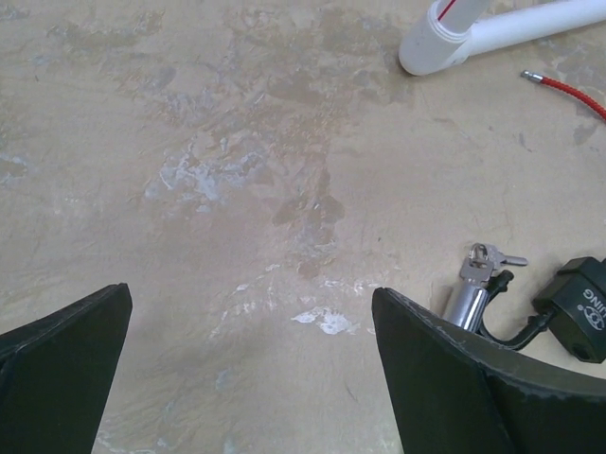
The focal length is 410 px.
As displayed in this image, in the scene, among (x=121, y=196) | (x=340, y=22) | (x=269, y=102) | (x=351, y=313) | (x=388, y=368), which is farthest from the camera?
(x=340, y=22)

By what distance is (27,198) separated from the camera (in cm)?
21.6

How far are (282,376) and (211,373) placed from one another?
0.134 ft

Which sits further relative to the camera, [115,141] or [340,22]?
[340,22]

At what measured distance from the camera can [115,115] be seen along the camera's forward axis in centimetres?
24.3

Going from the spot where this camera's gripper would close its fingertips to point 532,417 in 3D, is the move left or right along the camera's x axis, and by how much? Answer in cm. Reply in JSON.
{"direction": "right", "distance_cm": 5.4}

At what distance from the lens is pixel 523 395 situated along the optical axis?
0.214 ft

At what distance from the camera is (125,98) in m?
0.25

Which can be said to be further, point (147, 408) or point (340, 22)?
point (340, 22)

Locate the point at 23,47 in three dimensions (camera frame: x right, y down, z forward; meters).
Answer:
(-0.173, -0.111, 0.236)

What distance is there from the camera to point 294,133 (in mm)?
276

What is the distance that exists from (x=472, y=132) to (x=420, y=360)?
0.26m

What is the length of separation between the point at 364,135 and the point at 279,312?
13.8 centimetres

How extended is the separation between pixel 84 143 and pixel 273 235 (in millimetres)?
126

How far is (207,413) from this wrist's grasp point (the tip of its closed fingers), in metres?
0.11

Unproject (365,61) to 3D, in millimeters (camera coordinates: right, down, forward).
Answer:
(46, -124, 309)

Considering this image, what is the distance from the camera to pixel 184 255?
0.767ft

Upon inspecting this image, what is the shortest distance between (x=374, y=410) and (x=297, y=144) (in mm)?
174

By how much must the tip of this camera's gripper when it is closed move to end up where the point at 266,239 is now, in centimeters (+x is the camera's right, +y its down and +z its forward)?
(-0.3, -1.8, 10.4)

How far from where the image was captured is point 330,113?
28.8 cm

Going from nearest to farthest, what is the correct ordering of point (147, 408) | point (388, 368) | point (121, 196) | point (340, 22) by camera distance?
point (388, 368), point (147, 408), point (121, 196), point (340, 22)

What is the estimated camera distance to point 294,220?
0.852 feet

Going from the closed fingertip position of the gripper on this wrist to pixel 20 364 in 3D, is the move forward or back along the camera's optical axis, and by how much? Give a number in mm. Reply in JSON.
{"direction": "back", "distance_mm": 69}

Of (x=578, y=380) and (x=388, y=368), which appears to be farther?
(x=388, y=368)

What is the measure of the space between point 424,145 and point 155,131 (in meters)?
0.19

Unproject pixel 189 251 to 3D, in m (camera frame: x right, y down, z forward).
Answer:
(-0.067, 0.014, 0.236)

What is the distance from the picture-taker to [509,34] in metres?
0.33
